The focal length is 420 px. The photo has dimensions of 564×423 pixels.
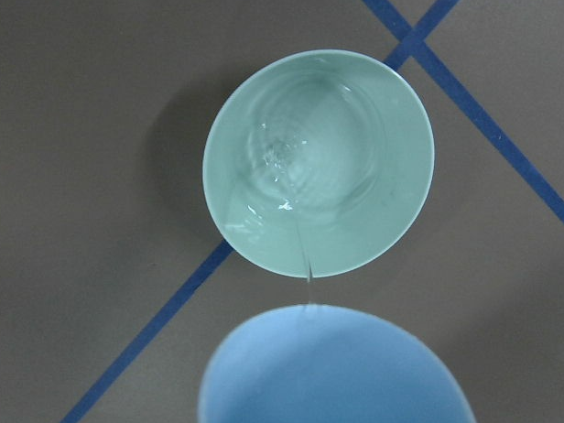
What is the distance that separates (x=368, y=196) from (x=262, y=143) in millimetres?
73

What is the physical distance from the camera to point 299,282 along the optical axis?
288 mm

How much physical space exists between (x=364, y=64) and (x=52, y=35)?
15.8 centimetres

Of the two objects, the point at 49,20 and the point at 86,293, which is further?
the point at 86,293

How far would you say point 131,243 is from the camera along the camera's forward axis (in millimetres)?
261

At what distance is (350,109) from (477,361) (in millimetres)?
230

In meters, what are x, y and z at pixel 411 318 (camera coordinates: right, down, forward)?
(0.095, 0.078, 0.310)

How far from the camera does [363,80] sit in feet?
0.722

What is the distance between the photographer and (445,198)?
27.9cm

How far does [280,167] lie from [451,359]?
0.686 feet

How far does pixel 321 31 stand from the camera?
231 millimetres

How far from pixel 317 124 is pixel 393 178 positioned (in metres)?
0.055

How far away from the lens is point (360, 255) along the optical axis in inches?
9.56

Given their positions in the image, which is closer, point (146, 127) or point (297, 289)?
point (146, 127)

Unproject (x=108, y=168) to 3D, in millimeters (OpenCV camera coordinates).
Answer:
(-100, -25, 242)

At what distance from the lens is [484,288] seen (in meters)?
0.310

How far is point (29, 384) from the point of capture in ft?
0.948

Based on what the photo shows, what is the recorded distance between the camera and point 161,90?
230 millimetres

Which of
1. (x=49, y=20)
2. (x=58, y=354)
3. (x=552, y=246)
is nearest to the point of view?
(x=49, y=20)

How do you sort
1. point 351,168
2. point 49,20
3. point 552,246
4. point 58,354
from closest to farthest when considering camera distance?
point 49,20 → point 351,168 → point 58,354 → point 552,246

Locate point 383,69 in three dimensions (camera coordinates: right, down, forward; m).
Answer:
(0.048, -0.067, 0.199)

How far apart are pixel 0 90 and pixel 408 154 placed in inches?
8.70

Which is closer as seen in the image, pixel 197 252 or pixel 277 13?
pixel 277 13
